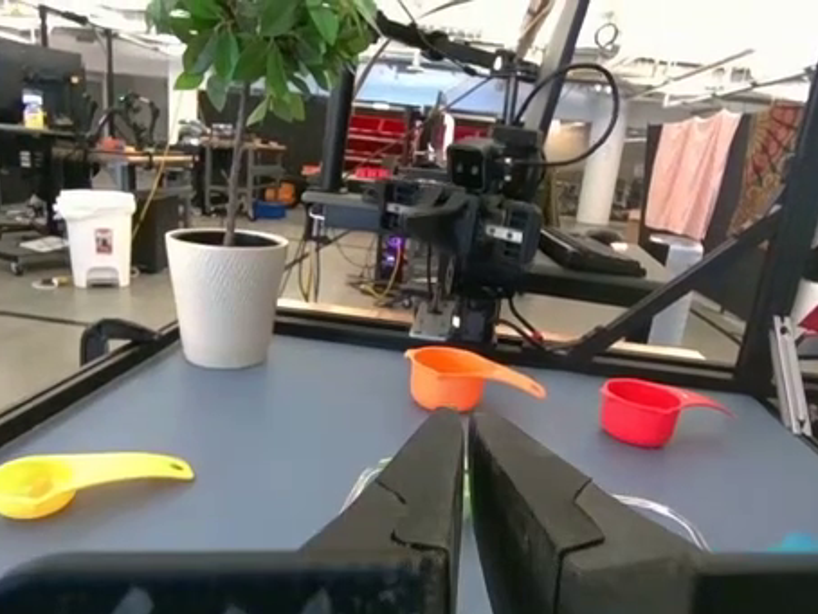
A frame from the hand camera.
Query: left/right distance from the fingertips to the yellow measuring cup at pixel (29, 487)
Measure in centimeters.
Result: 26.3 cm to the left
Query: What is the distance between the camera and the yellow measuring cup at pixel (29, 487)? Measure in centimeters.
Result: 38.0 cm
Query: End effector frame, image vertical: up or down toward the yellow measuring cup at pixel (29, 487)?
Result: down
